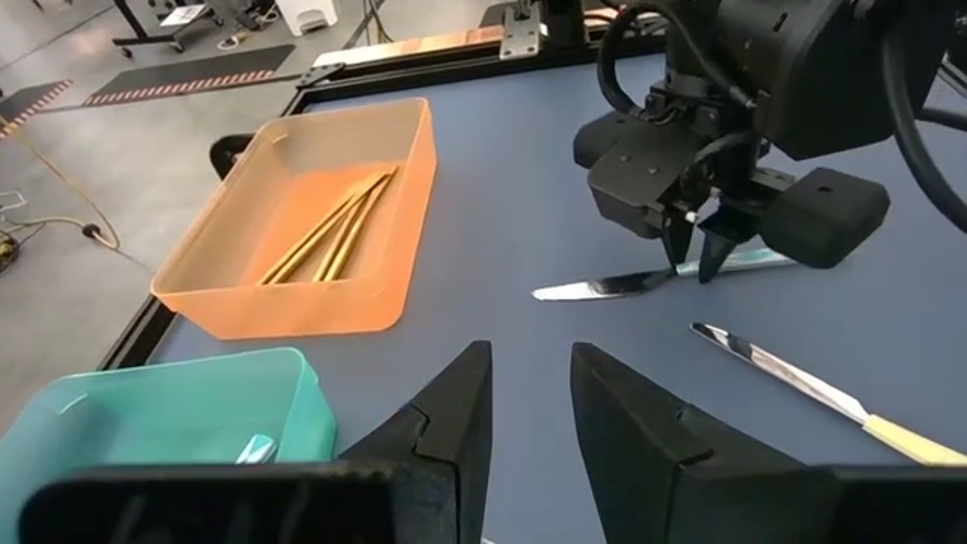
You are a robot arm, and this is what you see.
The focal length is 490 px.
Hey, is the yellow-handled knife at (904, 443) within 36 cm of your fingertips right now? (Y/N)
Y.

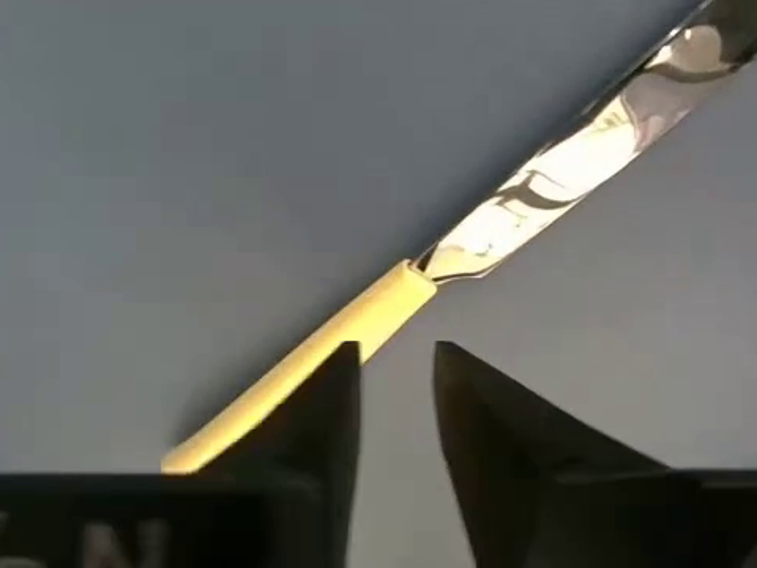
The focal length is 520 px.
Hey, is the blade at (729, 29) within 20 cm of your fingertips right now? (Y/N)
Y.

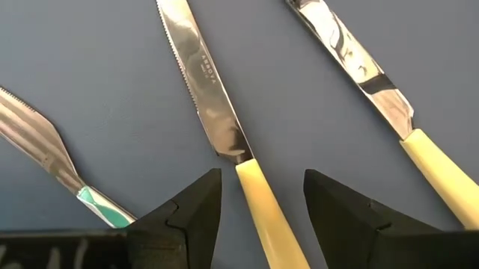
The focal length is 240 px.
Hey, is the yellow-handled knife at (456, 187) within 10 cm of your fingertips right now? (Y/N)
Y.

